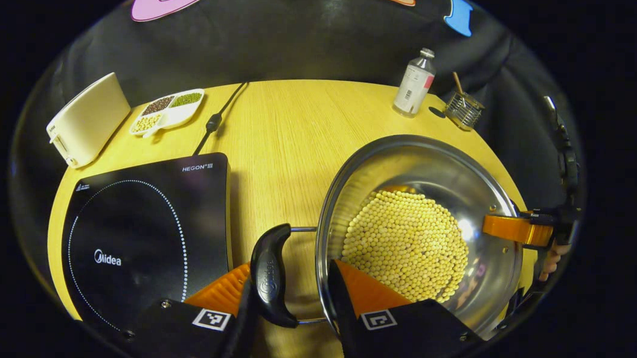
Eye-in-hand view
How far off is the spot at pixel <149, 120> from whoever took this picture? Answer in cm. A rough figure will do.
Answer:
25 cm.
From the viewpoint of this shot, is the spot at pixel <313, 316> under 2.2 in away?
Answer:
No.
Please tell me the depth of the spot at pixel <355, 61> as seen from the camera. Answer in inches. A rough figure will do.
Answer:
15 in.
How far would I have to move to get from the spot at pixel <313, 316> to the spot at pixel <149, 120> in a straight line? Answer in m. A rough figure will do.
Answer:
0.44 m.
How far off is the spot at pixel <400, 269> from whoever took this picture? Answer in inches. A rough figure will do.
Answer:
7 in.
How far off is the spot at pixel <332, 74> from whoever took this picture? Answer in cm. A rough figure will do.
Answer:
42 cm.
